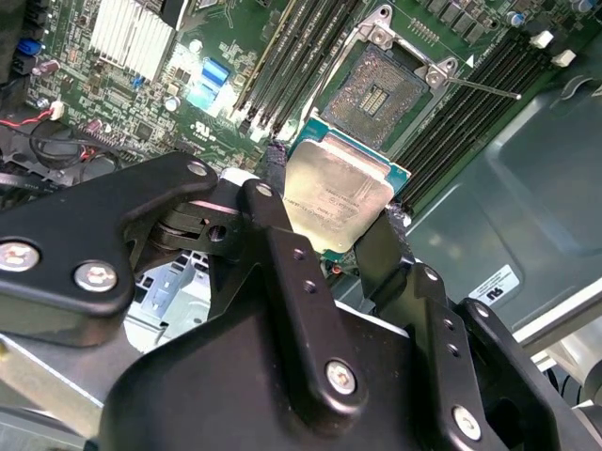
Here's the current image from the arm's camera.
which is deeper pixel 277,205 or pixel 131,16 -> Pixel 131,16
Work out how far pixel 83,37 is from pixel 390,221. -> 0.243m
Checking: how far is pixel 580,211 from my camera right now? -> 0.186m
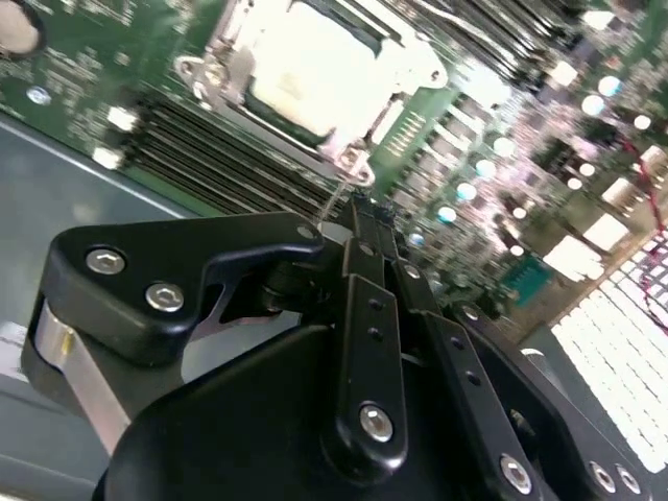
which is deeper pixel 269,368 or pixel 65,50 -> Pixel 65,50
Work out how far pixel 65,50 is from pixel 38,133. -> 0.042m
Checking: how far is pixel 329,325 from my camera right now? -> 0.090m
